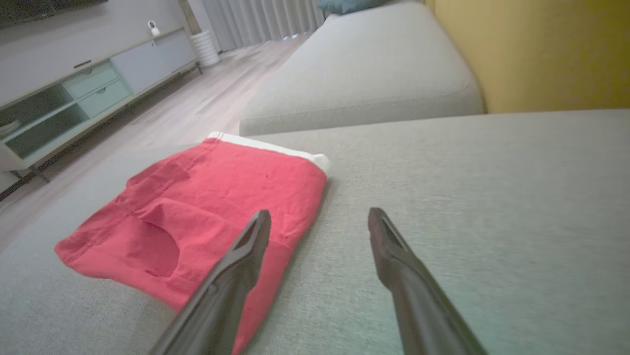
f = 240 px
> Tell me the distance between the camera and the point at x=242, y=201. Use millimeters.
208
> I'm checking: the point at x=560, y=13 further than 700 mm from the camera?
No.
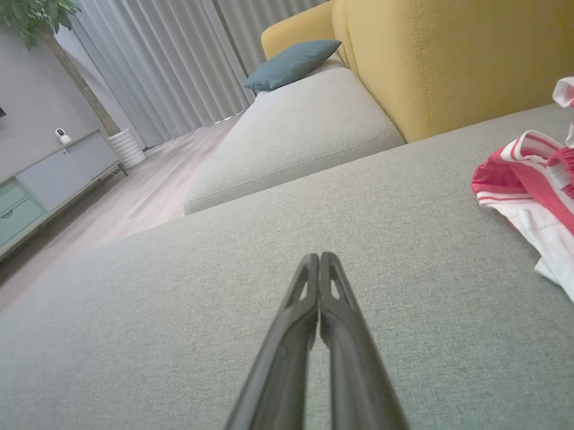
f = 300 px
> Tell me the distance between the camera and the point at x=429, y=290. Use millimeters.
208
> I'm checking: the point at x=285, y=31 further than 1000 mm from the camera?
Yes.
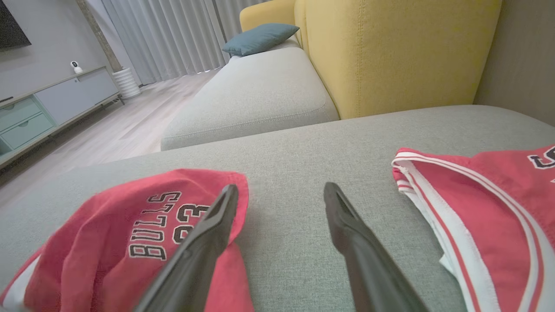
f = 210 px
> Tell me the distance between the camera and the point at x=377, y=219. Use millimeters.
215
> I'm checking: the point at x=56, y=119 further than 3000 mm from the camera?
No.
